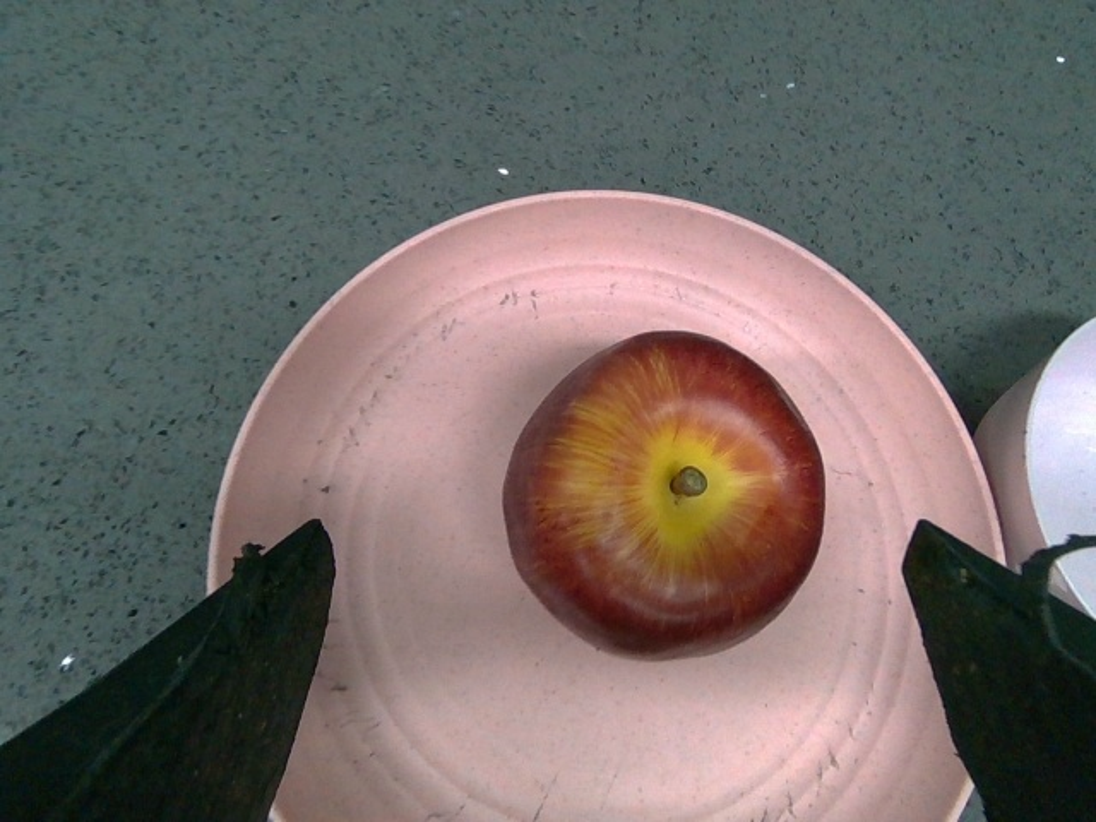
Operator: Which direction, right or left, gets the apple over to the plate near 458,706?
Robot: left
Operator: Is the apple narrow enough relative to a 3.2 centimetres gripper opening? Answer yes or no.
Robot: no
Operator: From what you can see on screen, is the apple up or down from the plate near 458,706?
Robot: up
